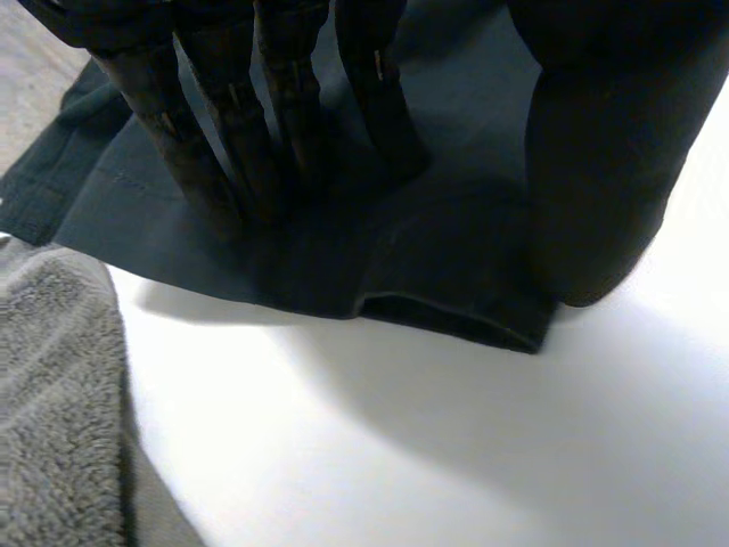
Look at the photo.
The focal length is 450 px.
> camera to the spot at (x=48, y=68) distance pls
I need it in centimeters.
I'd estimate 54.9 centimeters.
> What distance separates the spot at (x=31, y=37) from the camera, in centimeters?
I'd say 53.1 centimeters.
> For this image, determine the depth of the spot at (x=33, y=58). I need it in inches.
Approximately 21.1 inches.
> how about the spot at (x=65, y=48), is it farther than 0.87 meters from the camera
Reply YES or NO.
NO
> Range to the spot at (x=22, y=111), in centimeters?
I'd estimate 53.9 centimeters.
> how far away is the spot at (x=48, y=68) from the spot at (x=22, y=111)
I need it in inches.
About 2.4 inches.
